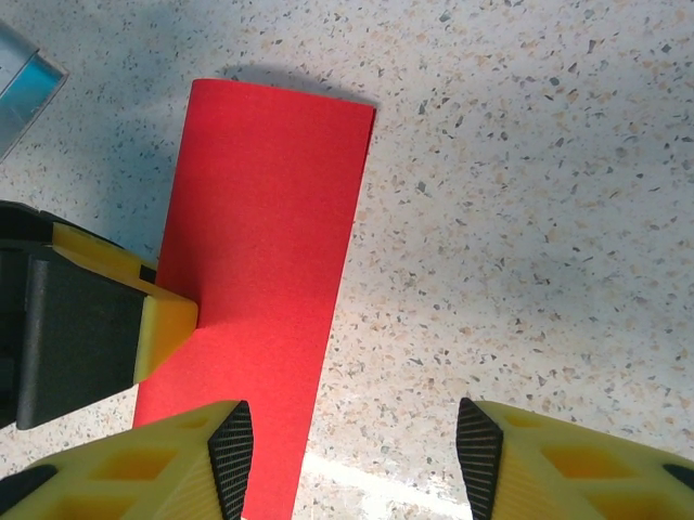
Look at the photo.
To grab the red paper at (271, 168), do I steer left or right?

Left.

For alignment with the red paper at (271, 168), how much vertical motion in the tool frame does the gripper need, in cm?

2.7 cm up.

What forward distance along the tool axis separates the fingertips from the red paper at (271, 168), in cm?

~12.0 cm.

